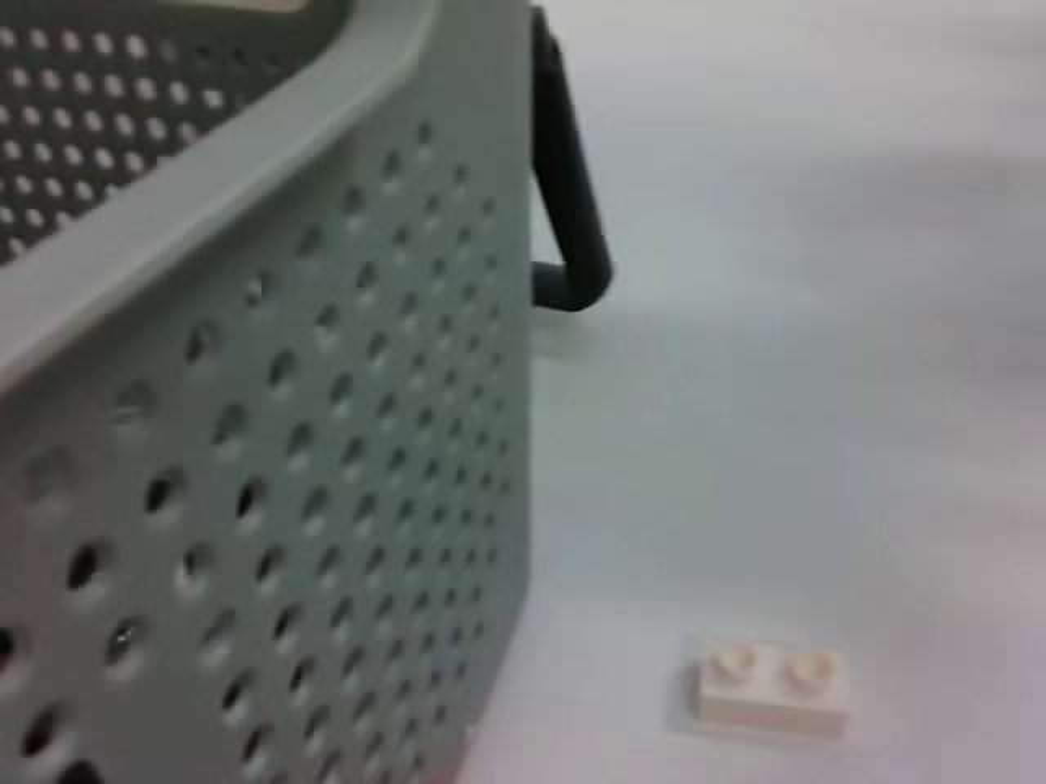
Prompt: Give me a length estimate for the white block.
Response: 31 mm.

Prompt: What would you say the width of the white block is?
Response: 18 mm.

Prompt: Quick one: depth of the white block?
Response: 218 mm.

